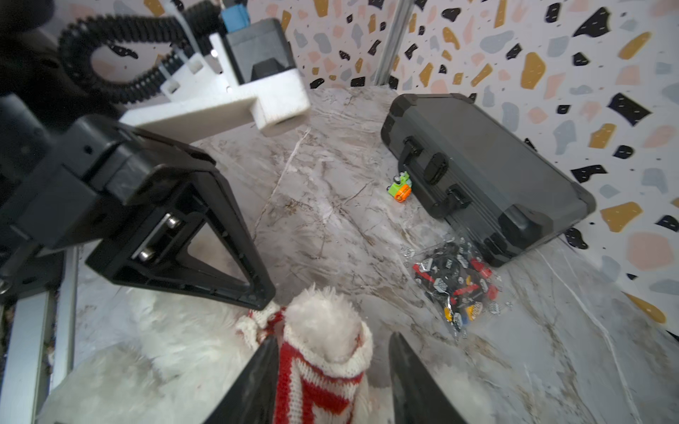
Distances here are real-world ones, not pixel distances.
The distance separating pixel (74, 202) and pixel (226, 197) is roughly 6.3 cm.
Seen from the camera, pixel (316, 257) lies at a depth of 32.3 cm.
Measured from the camera, pixel (218, 235) is 12.9 cm away.
Pixel (598, 168) lies at roughly 43.1 cm from the camera.
Pixel (74, 202) has a depth from the camera of 8.9 cm.
From the lens, pixel (126, 196) is about 9.1 cm away.
Pixel (510, 48) and pixel (226, 197) differ in depth, and the closer of them is pixel (226, 197).
